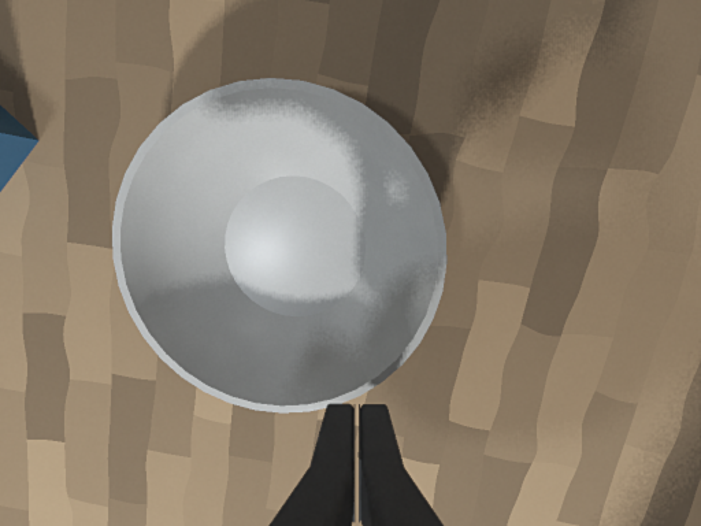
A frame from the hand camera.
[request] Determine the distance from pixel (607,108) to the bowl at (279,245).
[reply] About 5.9 in, straight-line.
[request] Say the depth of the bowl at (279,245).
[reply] That's 5.9 in.
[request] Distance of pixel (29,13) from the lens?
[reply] The camera is 5.6 in from pixel (29,13).
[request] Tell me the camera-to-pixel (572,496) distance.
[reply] About 6.7 in from the camera.
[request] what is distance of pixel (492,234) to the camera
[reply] Looks like 5.9 in.
